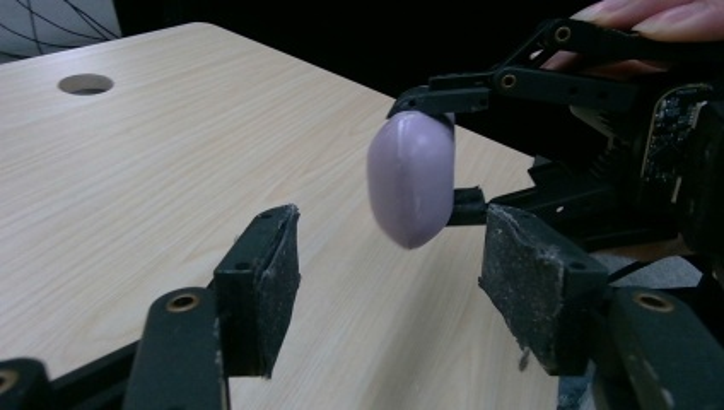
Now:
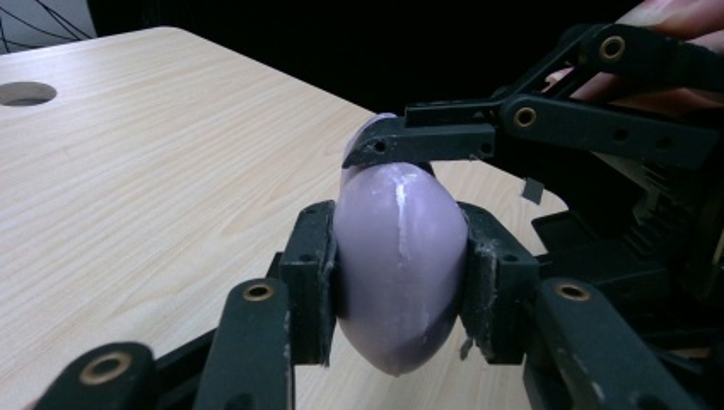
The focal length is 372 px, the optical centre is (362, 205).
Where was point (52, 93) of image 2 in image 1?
[109, 83]
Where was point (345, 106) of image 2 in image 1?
[366, 92]
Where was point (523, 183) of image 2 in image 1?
[532, 160]
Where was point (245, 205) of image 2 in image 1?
[283, 177]
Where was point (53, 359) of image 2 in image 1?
[144, 291]
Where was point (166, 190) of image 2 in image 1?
[215, 164]
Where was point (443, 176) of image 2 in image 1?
[457, 154]
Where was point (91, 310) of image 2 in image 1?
[167, 256]
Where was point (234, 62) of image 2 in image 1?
[262, 53]
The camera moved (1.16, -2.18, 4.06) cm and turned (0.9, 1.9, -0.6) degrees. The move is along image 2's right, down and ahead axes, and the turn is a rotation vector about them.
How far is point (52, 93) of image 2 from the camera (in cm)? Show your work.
Match in image 1: (109, 83)
Lens distortion: small
Corrected for the turn = (109, 83) rotated by (-0.9, -1.9, 0.6) degrees = (93, 84)
Shift in x = 93 - 52 = 41 px
Pixels from centre = 93 - 362 = -269 px
Depth = (focal length × move right - pixels from centre × move ahead) / shift = (372 × 1.16 - (-269) × 4.06) / 41 = (431.52 - (-1092.14)) / 41 = 1523.66 / 41 = 37.2 cm
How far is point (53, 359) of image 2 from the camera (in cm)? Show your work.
Match in image 1: (144, 291)
Lens distortion: small
Corrected for the turn = (144, 291) rotated by (-0.9, -1.9, 0.6) degrees = (125, 297)
Shift in x = 125 - 53 = 72 px
Pixels from centre = 125 - 362 = -237 px
Depth = (focal length × move right - pixels from centre × move ahead) / shift = (372 × 1.16 - (-237) × 4.06) / 72 = (431.52 - (-962.22)) / 72 = 1393.74 / 72 = 19.4 cm
